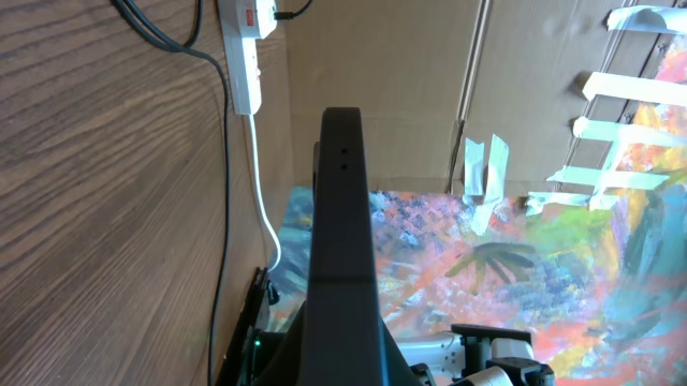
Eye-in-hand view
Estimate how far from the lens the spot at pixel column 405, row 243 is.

Somewhere near 1093 mm.

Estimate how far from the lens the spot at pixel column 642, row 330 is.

Somewhere near 1270 mm.

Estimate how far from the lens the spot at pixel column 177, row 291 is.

Somewhere near 335 mm.

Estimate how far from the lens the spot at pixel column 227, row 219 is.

Somewhere near 457 mm.

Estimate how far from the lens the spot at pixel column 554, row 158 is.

Somewhere near 936 mm.

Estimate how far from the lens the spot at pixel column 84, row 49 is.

Somewhere near 208 mm.

